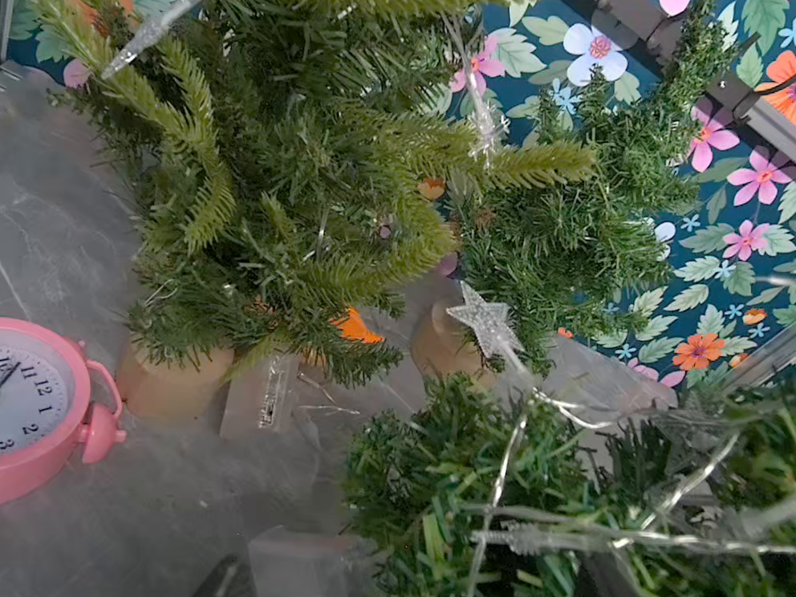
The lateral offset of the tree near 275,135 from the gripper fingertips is 68 mm to the left.
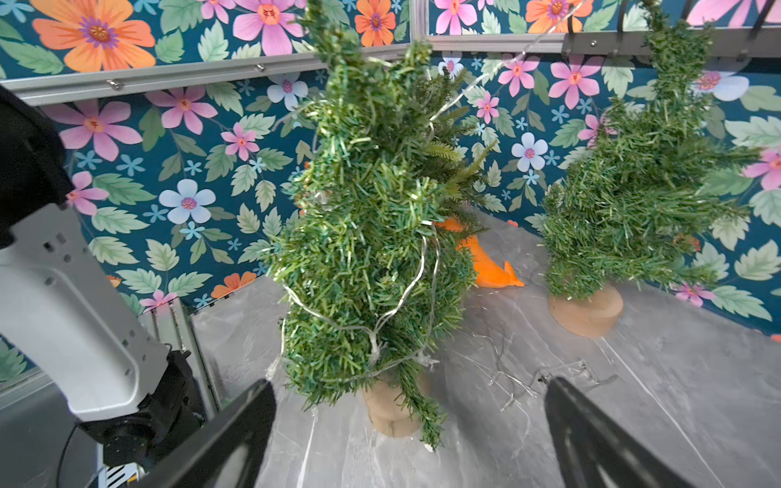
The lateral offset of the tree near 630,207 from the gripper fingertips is 258 mm to the right.
